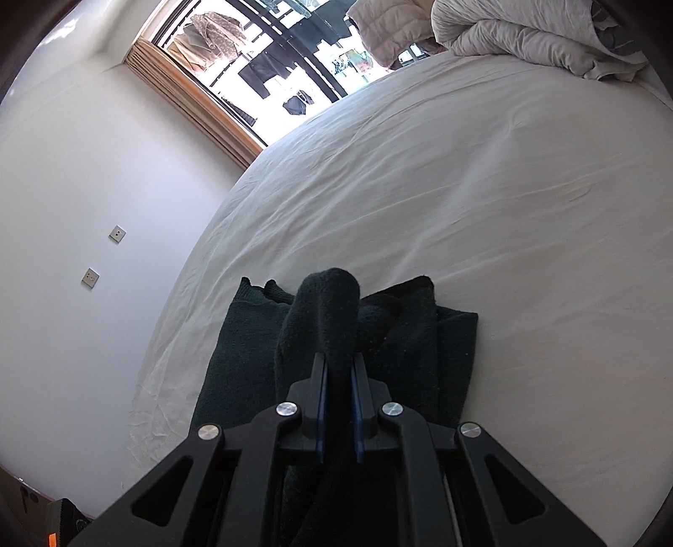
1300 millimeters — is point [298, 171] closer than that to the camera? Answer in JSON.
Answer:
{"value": true}
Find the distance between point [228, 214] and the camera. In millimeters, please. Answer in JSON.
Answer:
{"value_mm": 814}
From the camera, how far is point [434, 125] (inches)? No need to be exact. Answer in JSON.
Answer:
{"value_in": 14}
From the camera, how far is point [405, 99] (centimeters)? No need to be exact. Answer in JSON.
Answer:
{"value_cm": 52}
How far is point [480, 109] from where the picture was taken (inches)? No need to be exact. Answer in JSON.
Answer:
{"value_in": 12}
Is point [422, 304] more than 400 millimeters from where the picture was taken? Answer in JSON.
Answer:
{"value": false}
